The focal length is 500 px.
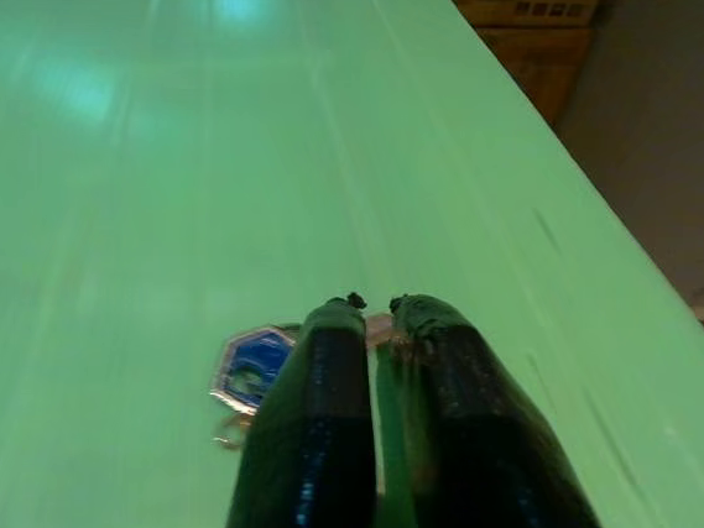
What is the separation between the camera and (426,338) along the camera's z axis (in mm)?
81

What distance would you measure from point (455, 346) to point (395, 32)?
19.0cm

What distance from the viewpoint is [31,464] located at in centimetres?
9.7

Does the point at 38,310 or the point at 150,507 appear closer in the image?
the point at 150,507

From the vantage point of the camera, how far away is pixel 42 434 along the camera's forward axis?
3.94 inches

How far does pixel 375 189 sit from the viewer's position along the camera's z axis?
153 millimetres

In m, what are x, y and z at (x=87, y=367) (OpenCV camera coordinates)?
(-0.059, 0.023, 0.109)

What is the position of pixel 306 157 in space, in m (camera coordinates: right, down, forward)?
(-0.015, -0.034, 0.162)

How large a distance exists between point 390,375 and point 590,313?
0.188 ft

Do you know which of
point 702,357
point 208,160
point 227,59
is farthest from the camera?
point 227,59

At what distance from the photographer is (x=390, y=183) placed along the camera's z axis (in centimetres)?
15.6

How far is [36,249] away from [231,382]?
7.1 centimetres

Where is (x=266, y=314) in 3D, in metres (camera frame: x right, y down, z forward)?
(-0.020, 0.012, 0.120)

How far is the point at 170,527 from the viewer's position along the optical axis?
89 mm

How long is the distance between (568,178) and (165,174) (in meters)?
0.13

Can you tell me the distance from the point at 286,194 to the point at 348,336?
7.8 cm

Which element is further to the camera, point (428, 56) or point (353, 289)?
point (428, 56)

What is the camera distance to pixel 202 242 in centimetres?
13.5

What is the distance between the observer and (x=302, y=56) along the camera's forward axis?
0.679ft

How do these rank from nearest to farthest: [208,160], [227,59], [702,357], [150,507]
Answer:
1. [150,507]
2. [702,357]
3. [208,160]
4. [227,59]

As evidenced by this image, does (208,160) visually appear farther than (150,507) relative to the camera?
Yes

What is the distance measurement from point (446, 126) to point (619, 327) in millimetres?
90

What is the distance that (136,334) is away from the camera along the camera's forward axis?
0.375 ft
